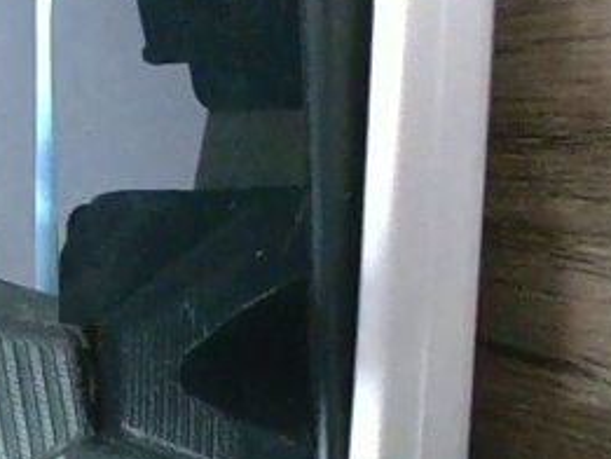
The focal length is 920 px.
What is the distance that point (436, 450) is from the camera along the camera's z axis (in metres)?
0.082

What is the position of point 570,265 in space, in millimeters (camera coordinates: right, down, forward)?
(25, 3, 88)

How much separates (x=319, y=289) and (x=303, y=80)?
0.062ft

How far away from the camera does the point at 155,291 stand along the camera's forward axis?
0.112 m

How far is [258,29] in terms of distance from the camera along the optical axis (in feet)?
0.293

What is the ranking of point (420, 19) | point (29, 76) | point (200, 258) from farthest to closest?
point (29, 76) → point (200, 258) → point (420, 19)

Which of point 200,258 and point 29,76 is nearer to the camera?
point 200,258

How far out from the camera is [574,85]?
0.283 feet

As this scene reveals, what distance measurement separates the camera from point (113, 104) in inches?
4.72

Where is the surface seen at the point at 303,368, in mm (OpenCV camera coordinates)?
(0, 13, 86)

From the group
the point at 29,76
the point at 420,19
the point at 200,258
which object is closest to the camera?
the point at 420,19

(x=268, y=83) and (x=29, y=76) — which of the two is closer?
(x=268, y=83)

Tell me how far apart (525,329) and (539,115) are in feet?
0.069

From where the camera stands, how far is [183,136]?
103 millimetres

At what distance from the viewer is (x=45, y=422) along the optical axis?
4.82 inches

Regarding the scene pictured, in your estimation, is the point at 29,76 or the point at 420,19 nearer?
the point at 420,19

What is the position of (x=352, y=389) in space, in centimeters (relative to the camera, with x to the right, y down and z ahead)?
(0.4, 1.4, 8.3)

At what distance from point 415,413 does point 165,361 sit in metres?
0.040

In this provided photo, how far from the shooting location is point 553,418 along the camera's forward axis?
0.299 feet

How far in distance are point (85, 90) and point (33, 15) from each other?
0.037 metres

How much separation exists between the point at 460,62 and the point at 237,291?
33mm

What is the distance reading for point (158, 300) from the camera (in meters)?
0.111

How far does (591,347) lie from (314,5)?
0.040 m
